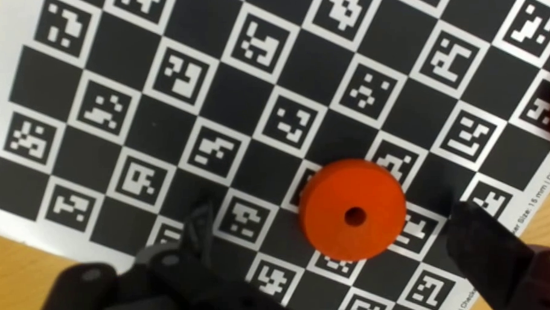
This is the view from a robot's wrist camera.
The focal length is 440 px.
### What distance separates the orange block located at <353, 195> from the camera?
15.2 cm

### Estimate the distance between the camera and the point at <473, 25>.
14.8 cm

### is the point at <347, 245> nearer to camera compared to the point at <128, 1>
no

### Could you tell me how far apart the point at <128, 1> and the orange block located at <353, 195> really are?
9.7 cm

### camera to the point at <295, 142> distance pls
15.6 cm

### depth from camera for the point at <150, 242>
16.3 cm

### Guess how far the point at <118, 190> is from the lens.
15.6 cm

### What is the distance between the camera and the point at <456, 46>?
15.0 cm

